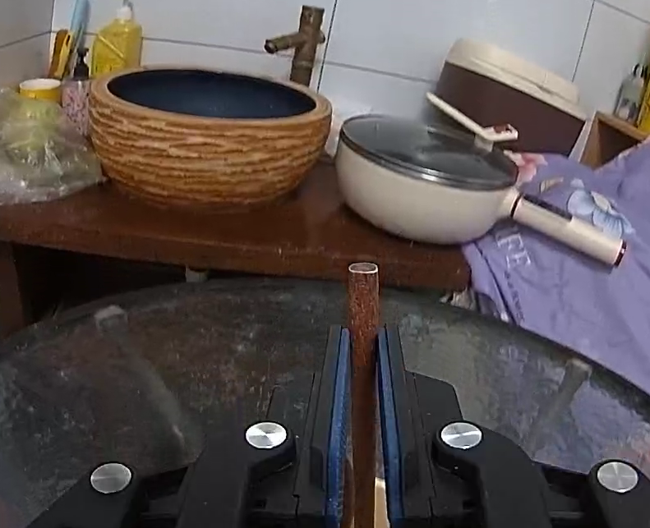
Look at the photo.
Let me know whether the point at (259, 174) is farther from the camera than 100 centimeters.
No
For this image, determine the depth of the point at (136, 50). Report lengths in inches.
35.0 inches
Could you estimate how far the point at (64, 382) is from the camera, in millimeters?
392 millimeters
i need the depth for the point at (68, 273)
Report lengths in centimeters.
80.8 centimeters
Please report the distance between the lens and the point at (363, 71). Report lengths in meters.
1.001 meters
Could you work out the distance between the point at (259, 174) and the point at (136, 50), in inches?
18.6 inches
